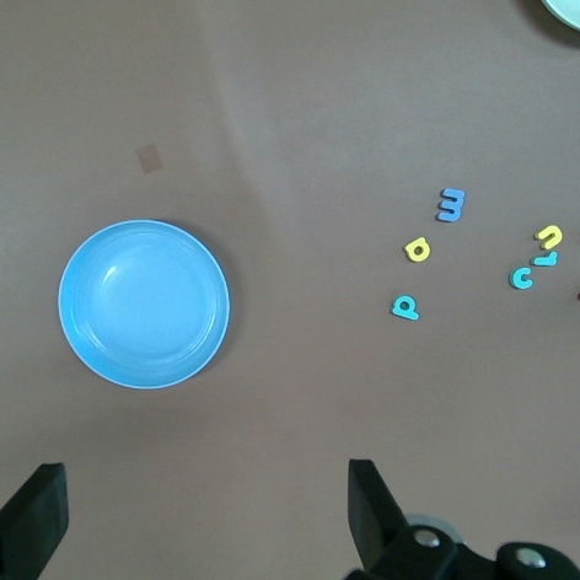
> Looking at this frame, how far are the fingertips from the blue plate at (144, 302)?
42.0 cm
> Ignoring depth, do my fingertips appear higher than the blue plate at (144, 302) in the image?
no
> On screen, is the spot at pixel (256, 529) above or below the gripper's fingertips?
below
